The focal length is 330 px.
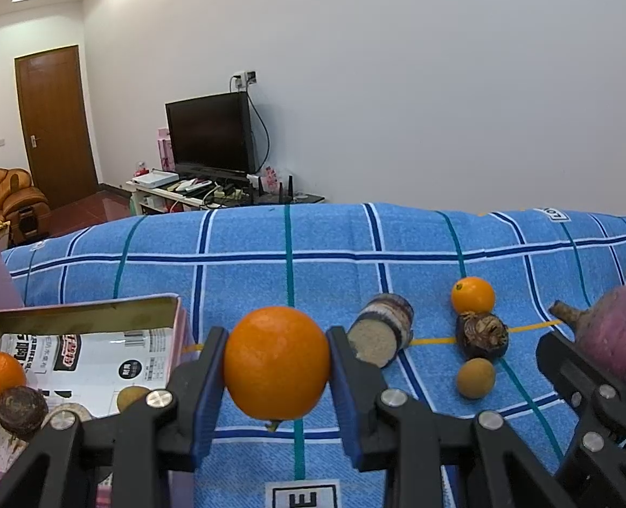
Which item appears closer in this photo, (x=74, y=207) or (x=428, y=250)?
(x=428, y=250)

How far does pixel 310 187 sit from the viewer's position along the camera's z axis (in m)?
1.64

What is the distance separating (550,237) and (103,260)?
458 millimetres

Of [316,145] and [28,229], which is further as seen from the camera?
[28,229]

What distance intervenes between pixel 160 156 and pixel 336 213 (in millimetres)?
2336

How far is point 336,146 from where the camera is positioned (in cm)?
145.6

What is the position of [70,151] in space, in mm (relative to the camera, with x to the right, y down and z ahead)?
(-2977, -1301, 3153)

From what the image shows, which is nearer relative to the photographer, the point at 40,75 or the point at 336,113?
the point at 336,113

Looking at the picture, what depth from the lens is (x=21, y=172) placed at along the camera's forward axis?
2.38 meters

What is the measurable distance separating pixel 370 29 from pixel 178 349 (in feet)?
4.59

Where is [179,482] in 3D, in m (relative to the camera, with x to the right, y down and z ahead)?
(-0.058, 0.105, 0.115)

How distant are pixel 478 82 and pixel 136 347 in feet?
4.17

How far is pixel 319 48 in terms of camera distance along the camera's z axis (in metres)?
1.29

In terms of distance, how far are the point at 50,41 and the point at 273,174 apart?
12.376 feet

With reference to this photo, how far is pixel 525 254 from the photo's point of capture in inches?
10.99

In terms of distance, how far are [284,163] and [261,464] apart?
1.64 m

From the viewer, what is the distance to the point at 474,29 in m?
0.89

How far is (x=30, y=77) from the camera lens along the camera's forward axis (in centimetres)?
239.2

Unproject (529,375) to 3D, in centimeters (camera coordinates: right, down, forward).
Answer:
(16.3, 8.8, 19.4)

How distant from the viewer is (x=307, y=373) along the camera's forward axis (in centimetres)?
9.7

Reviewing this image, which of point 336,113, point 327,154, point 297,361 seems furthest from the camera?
point 327,154

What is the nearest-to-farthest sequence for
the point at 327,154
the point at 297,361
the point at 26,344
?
the point at 297,361 < the point at 26,344 < the point at 327,154

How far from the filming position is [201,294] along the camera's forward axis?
26.4 cm
